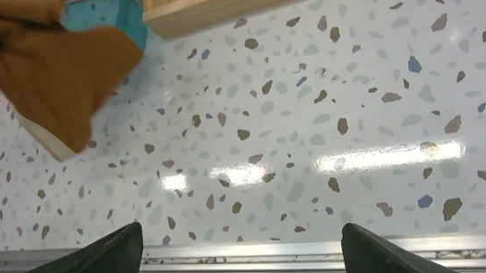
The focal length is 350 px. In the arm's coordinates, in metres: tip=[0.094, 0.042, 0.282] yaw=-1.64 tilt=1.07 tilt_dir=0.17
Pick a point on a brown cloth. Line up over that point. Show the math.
Brown cloth: at (57, 74)
Going straight down, the gripper lands at: (338, 234)
Gap right in the image ~ -0.279 m
Gap up in the image ~ 0.178 m
Image right, in the arm's axes = (cos(yaw), sin(yaw)) = (cos(-1.64), sin(-1.64)) = (-0.069, -0.998)
Image up, in the arm's axes = (-sin(yaw), cos(yaw)) = (0.998, -0.069)
Move = gap right * image right + gap up * image up = -0.279 * (-0.069, -0.998) + 0.178 * (0.998, -0.069) = (0.197, 0.266) m
Goal = tip + move = (0.094, 0.042) + (0.197, 0.266) = (0.291, 0.308) m
Distance to move = sqrt(0.197**2 + 0.266**2) = 0.331 m
Lined up before moving (within 0.02 m)? 0.331 >= 0.02, so no
